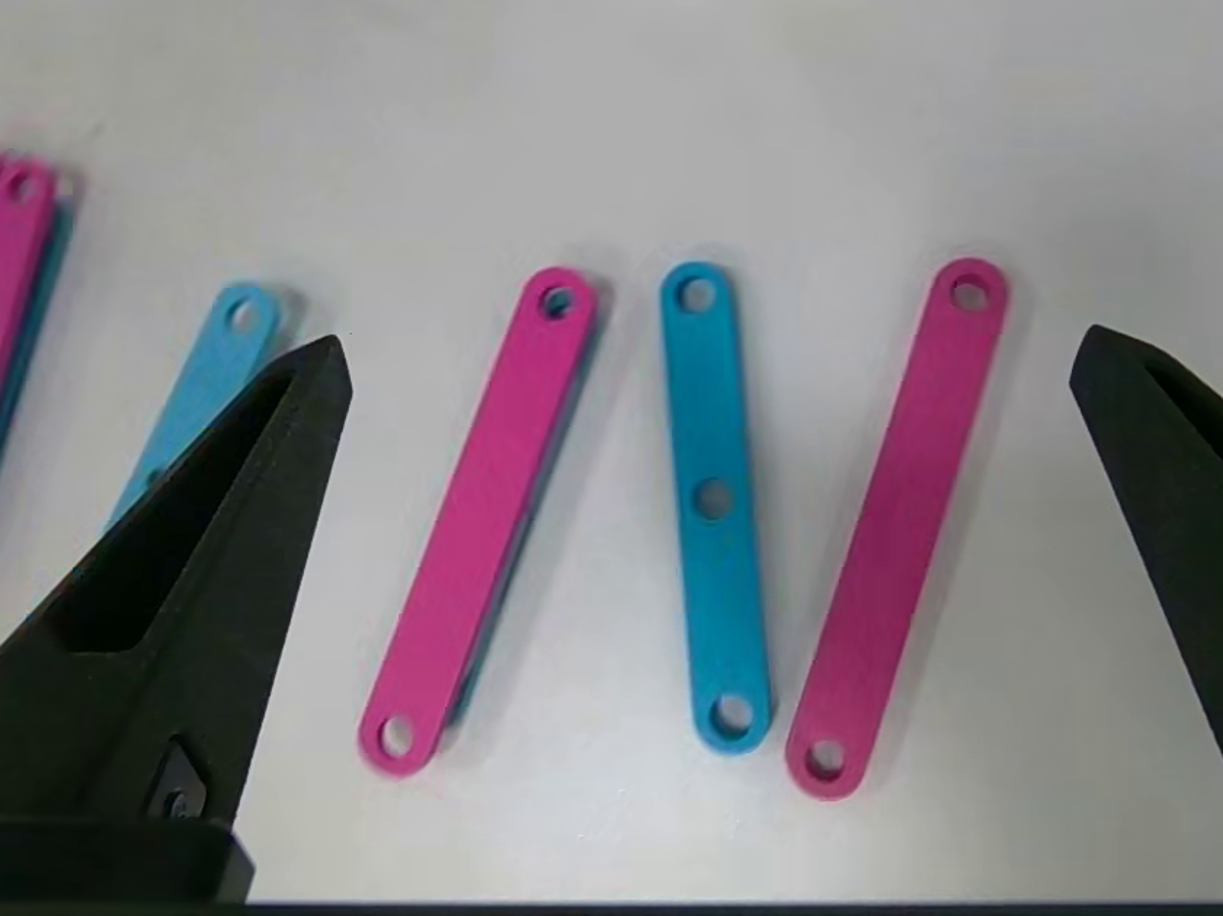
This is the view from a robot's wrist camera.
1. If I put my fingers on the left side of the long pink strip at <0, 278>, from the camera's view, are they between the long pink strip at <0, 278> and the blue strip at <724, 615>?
No.
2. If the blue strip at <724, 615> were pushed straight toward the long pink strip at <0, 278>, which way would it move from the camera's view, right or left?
Left.
